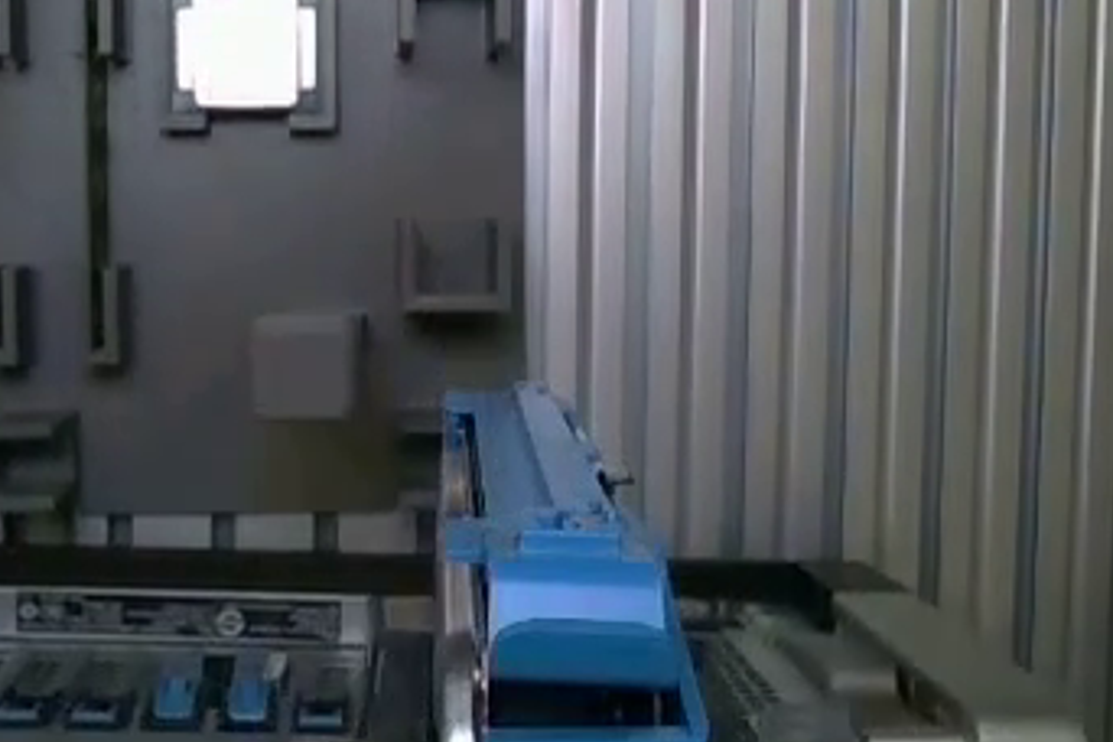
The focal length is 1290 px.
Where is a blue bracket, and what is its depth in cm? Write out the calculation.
Pixel: (593, 727)
Edges: (489, 709), (696, 689)
Size in the image = sqrt((696 - 489)^2 + (709 - 689)^2) = 208 px
True size ≈ 2.1 cm
Distance from the camera = focal length * true size / size in the image = 1290 * 2.1 / 208 = 13.0 cm
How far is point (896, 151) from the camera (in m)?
0.501
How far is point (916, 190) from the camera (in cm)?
49.9
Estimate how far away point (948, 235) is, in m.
0.502
